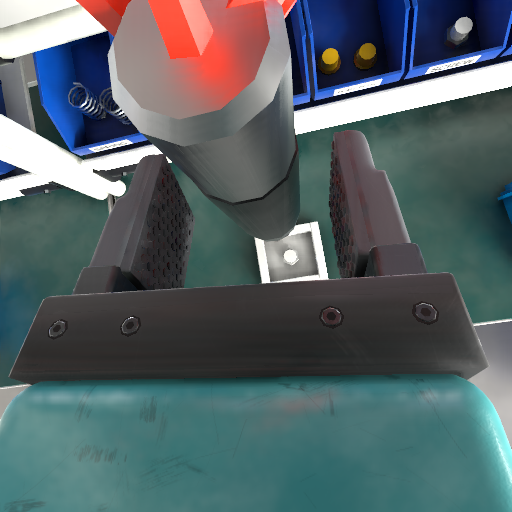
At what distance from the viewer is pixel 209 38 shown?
0.05m

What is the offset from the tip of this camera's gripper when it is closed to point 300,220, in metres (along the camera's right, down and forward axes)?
(0.071, -0.026, 0.368)

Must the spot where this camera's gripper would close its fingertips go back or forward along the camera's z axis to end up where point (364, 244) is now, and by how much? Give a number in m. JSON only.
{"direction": "back", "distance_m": 0.048}

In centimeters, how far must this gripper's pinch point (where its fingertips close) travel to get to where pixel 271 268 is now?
36.1

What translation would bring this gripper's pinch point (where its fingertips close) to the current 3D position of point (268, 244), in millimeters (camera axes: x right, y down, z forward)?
(20, 12, 360)

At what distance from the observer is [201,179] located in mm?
72

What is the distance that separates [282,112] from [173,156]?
22 millimetres

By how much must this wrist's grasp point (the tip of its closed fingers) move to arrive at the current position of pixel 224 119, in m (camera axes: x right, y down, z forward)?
(-0.004, 0.009, -0.079)

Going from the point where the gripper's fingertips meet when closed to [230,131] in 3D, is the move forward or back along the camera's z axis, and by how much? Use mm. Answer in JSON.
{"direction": "back", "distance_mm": 78}

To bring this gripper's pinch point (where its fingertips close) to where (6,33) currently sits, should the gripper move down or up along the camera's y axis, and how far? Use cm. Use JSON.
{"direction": "up", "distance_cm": 13.1}

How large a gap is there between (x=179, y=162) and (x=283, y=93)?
0.02 meters

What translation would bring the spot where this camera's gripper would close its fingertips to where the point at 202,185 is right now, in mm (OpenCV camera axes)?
(-13, 12, -49)

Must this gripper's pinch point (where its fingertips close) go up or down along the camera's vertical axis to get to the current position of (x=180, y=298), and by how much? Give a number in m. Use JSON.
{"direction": "down", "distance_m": 0.040}

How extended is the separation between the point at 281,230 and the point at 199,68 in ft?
0.33

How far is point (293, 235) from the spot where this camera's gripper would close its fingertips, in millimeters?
360

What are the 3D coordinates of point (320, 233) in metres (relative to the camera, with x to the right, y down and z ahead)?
(0.101, -0.035, 0.490)

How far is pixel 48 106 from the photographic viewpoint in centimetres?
36.8

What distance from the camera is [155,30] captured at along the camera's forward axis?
0.05 meters

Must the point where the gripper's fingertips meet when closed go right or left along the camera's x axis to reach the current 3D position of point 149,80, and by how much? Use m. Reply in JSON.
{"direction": "left", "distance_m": 0.016}

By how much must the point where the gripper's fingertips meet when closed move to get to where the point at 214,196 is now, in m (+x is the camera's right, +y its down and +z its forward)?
(-0.011, 0.013, -0.039)
